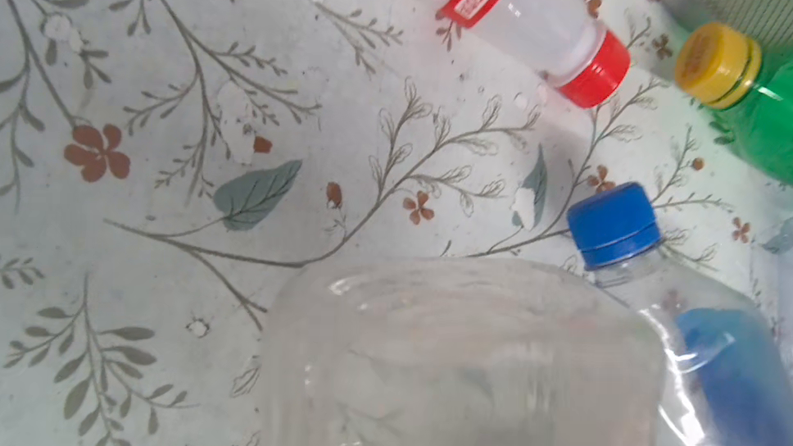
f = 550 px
The way the yellow cap at 718,58 must go, vertically in the frame, to land at the blue cap at 614,229 is down.
To reach the horizontal middle of the picture, the yellow cap at 718,58 must slide left.
